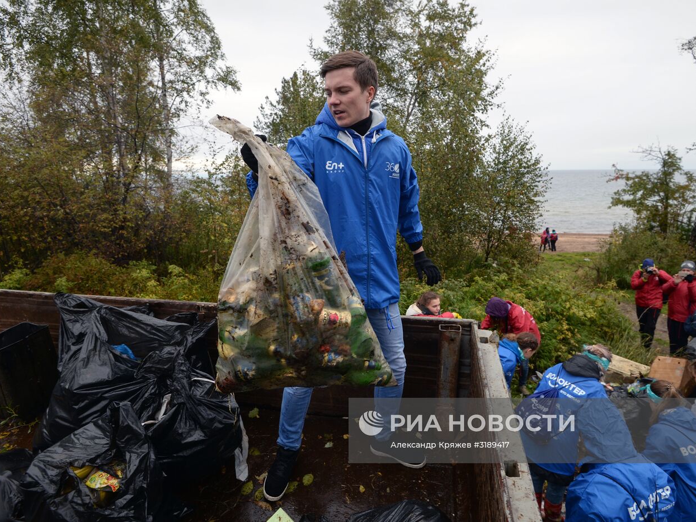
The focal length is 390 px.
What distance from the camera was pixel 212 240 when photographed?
7344 mm

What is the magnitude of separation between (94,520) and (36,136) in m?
7.03

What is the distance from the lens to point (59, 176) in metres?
5.97

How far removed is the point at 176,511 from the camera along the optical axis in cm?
186

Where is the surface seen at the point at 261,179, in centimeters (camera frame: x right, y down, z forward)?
(-34, -32, 152)

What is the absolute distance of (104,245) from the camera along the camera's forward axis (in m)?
6.52

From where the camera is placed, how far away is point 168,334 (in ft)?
8.18

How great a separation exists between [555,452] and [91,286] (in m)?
5.31

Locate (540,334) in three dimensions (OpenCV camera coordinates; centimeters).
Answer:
(244, 93, 492)

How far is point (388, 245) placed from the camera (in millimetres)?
1876

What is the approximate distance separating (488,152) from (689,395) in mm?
6109

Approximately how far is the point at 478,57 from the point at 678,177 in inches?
361

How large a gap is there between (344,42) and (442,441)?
15.7m

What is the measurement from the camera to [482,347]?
6.73 ft

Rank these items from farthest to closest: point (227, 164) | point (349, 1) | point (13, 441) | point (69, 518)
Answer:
1. point (349, 1)
2. point (227, 164)
3. point (13, 441)
4. point (69, 518)

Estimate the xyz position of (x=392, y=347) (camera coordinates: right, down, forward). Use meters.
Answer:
(0.23, 0.45, 2.03)

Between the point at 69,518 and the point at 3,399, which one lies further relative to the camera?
the point at 3,399

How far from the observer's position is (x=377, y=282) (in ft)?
6.10

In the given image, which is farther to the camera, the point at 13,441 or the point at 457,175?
the point at 457,175

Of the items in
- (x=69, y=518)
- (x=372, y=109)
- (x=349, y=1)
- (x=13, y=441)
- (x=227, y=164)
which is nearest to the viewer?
(x=69, y=518)

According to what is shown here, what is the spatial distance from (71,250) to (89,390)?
17.5 ft

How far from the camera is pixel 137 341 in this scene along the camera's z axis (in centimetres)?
255

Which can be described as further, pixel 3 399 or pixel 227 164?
pixel 227 164
